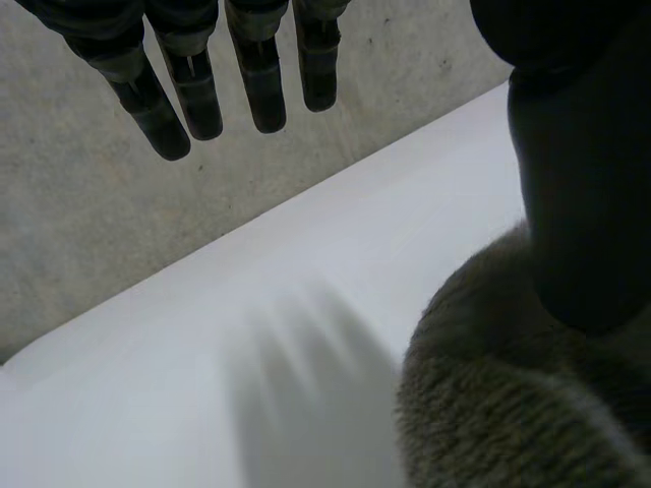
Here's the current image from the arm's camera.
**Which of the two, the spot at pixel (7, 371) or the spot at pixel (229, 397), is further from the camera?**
the spot at pixel (7, 371)

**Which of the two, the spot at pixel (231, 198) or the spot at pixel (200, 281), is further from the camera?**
the spot at pixel (231, 198)

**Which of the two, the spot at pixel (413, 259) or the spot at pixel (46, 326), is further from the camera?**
the spot at pixel (46, 326)

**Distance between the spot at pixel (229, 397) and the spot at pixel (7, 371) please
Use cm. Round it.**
about 39 centimetres

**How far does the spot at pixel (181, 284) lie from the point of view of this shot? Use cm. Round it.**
about 49 centimetres

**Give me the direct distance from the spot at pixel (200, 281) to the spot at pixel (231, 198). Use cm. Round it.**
about 16 centimetres

